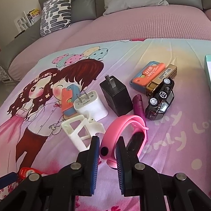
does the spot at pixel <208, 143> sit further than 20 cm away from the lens no
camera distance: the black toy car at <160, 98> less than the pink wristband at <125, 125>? no
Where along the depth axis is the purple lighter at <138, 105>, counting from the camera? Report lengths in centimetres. around 19.9 cm
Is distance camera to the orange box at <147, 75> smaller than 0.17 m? no
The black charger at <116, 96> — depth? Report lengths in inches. around 7.3 in
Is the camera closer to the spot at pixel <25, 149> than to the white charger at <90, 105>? no
